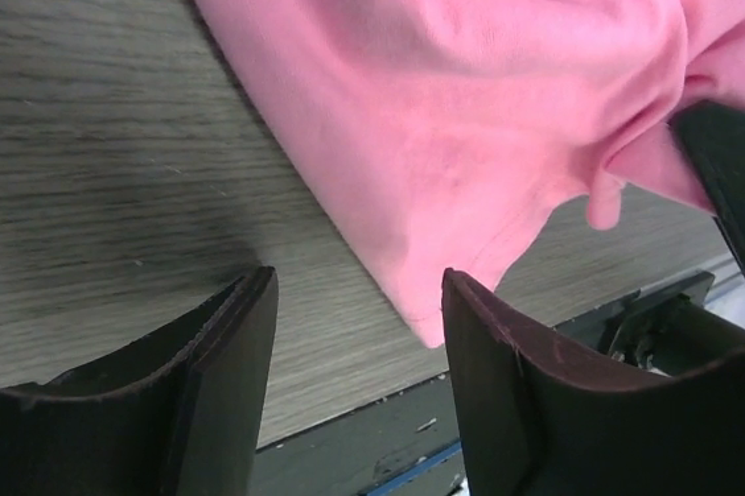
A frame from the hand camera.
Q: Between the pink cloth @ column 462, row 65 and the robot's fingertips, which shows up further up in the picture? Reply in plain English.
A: The pink cloth @ column 462, row 65 is further up in the picture.
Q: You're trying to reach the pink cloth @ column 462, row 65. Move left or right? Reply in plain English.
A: Horizontally, the pink cloth is offset from the gripper to the right.
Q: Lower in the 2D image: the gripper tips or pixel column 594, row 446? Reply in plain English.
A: Pixel column 594, row 446 is lower in the 2D image.
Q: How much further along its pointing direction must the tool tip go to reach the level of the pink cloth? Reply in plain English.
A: The pink cloth lies ahead of the gripper tips, along the gripper axis, by 24 mm.
